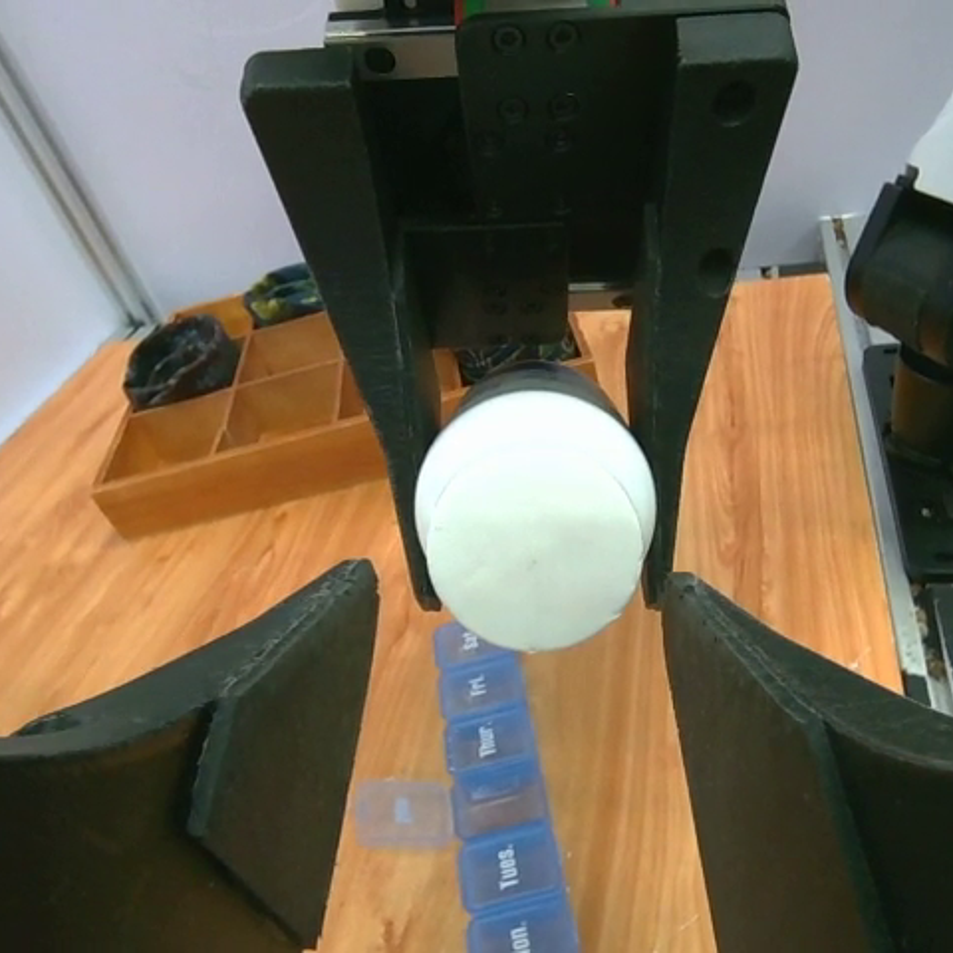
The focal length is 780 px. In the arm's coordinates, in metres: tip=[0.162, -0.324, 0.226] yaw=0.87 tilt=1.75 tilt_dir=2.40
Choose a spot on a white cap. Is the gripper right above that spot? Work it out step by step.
White cap: pixel (535, 497)
Spot straight below the gripper: (506, 580)
Error right in the picture ≈ 0.011 m
Error up in the picture ≈ -0.002 m
Picture right, in the arm's axes = (cos(yaw), sin(yaw)) = (cos(0.87), sin(0.87)) = (0.645, 0.764)
Picture up, in the arm's axes = (-sin(yaw), cos(yaw)) = (-0.764, 0.645)
Move = error right × picture right + error up × picture up = 0.011 × (0.645, 0.764) + (-0.002) × (-0.764, 0.645) = (0.009, 0.007) m
Target = tip + move = (0.162, -0.324) + (0.009, 0.007) = (0.171, -0.317) m
Distance to move = √(0.009² + 0.007²) = 0.011 m
Lined up (within 0.02 m)? 0.011 < 0.02, so yes
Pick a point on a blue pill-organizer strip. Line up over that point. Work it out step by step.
Blue pill-organizer strip: pixel (513, 892)
Spot straight below the gripper: (506, 580)
Error right in the picture ≈ -0.046 m
Error up in the picture ≈ 0.023 m (measured parallel to the ground, though from here the point appears below the landing spot)
Picture right, in the arm's axes = (cos(yaw), sin(yaw)) = (cos(0.87), sin(0.87)) = (0.645, 0.764)
Picture up, in the arm's axes = (-sin(yaw), cos(yaw)) = (-0.764, 0.645)
Move = error right × picture right + error up × picture up = -0.046 × (0.645, 0.764) + 0.023 × (-0.764, 0.645) = (-0.047, -0.020) m
Target = tip + move = (0.162, -0.324) + (-0.047, -0.020) = (0.115, -0.344) m
Distance to move = √((-0.047)² + (-0.020)²) = 0.051 m
Already lined up (within 0.02 m)? 0.051 ≥ 0.02, so no
